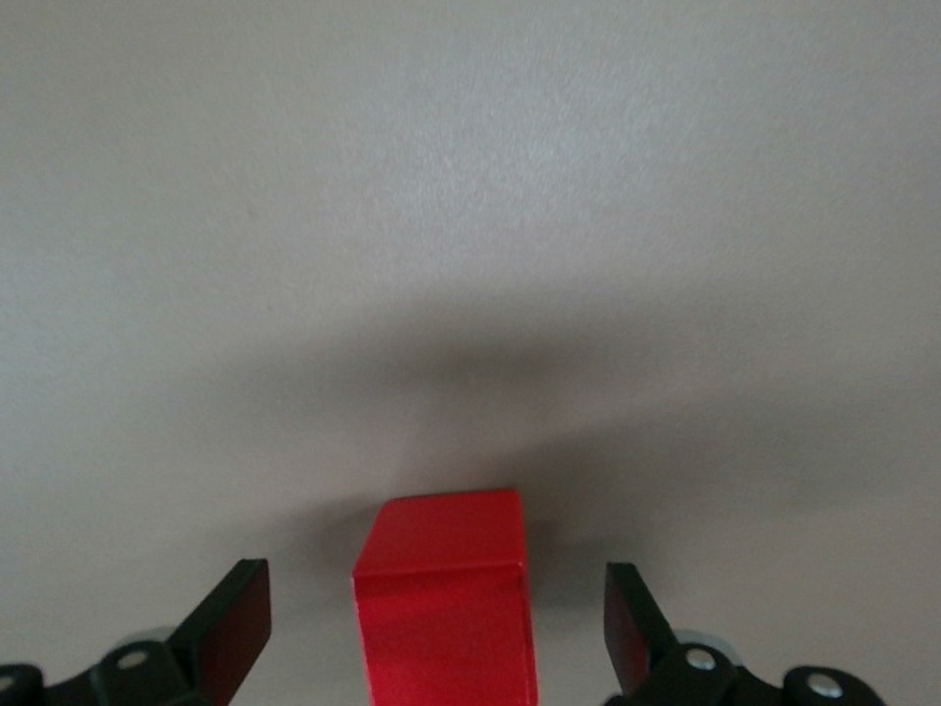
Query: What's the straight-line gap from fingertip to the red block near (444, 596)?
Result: 1.8 cm
